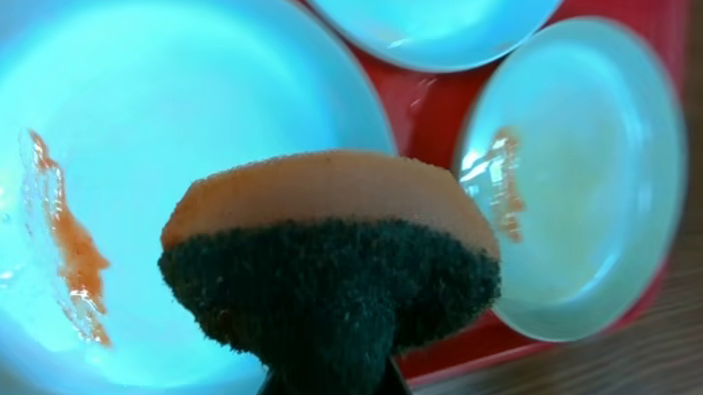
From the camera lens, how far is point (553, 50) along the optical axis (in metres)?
0.248

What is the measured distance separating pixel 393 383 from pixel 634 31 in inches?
12.52

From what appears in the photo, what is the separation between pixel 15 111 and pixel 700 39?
1.400ft

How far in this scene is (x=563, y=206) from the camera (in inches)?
10.92

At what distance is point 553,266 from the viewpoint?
0.916 feet

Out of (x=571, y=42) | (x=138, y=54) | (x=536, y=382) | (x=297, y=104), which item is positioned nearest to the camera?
(x=138, y=54)

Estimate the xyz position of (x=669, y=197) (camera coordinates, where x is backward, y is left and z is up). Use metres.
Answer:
(-0.302, -0.217, 0.000)

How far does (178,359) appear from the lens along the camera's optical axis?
7.37 inches

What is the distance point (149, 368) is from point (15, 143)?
10.3cm

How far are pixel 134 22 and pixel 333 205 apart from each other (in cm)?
14.5

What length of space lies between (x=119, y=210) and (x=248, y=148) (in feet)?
0.189

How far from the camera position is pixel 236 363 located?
0.197 m

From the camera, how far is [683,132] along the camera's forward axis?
1.077ft

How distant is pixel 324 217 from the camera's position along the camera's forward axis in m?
0.068

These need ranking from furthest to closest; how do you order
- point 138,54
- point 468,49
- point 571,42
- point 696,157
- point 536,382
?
point 696,157 > point 536,382 > point 571,42 > point 468,49 > point 138,54

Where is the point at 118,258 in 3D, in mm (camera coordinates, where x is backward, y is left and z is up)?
(-173, 94, -24)

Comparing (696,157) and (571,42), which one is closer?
(571,42)

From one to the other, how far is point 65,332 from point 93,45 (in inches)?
4.40

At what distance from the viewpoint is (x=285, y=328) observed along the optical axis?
0.226 ft

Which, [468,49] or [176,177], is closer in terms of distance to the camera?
[176,177]

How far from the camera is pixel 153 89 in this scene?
17.2cm

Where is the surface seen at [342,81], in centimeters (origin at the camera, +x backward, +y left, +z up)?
(-19.8, 0.4, 5.3)

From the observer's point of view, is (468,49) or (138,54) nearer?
(138,54)
